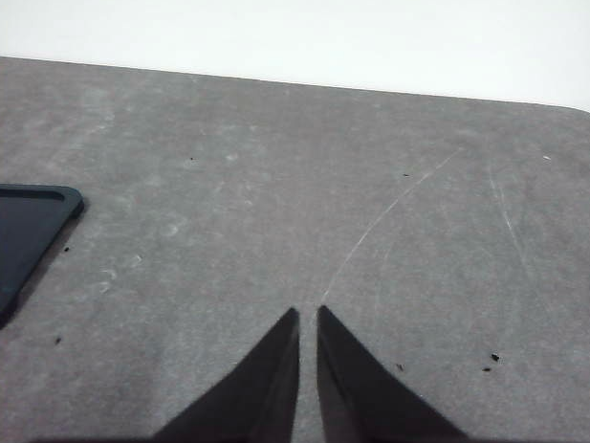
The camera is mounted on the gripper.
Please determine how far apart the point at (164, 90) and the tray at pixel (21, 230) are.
0.338 metres
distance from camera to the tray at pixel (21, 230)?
0.323 metres
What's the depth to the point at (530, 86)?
0.692 metres
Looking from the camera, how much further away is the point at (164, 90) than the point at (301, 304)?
0.313 metres
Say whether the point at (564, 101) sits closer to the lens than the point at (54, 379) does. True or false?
false
